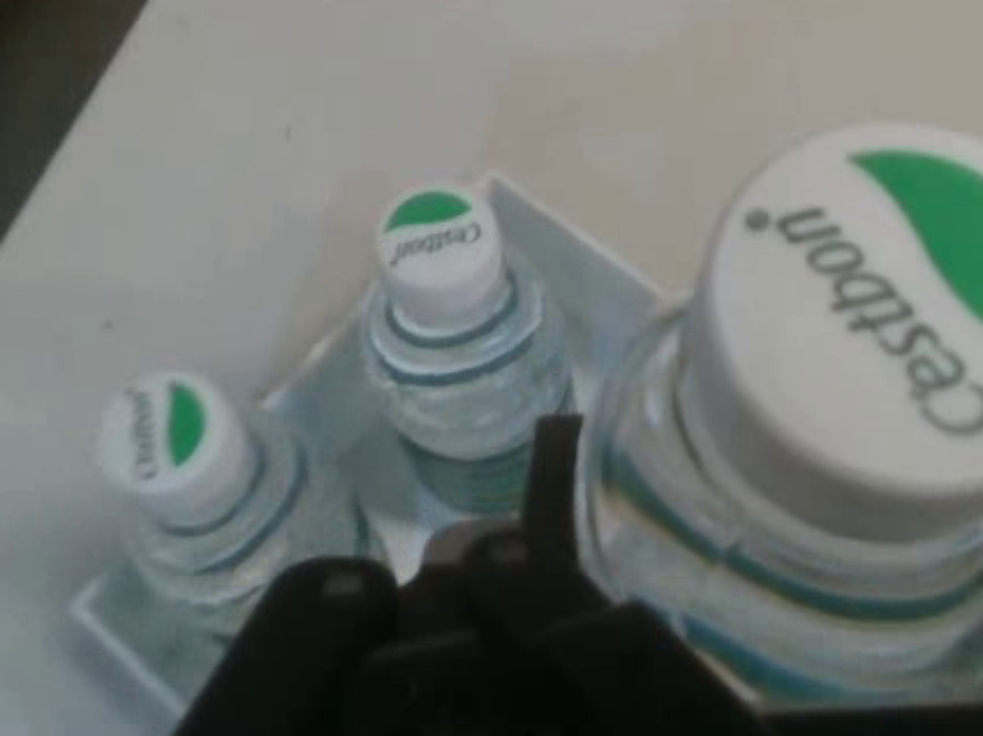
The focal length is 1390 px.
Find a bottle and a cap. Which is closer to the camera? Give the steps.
Bottle: at (466, 334), depth ≈ 37.5 cm
Cap: at (176, 452), depth ≈ 34.0 cm
Comparison: 34.0 < 37.5
Closer: cap
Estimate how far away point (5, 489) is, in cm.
54.3
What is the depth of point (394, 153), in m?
0.592
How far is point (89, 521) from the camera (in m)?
0.534
